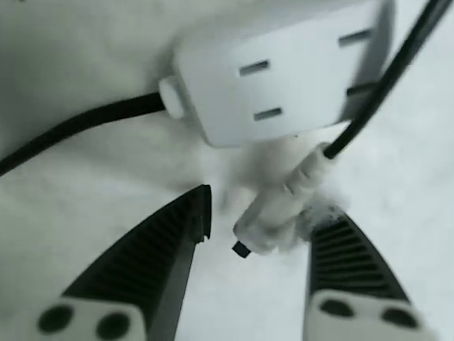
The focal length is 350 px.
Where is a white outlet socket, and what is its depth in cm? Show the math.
Pixel: (290, 67)
Edge pixels: (162, 100), (392, 32)
Size in pixels = √((392 − 162)² + (100 − 32)²) = 240 px
True size ≈ 5.6 cm
Distance from the camera = focal length × true size / size in pixels = 350 × 5.6 / 240 = 8.2 cm
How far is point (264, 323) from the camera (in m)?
0.168
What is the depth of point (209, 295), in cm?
15.7
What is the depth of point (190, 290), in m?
0.156
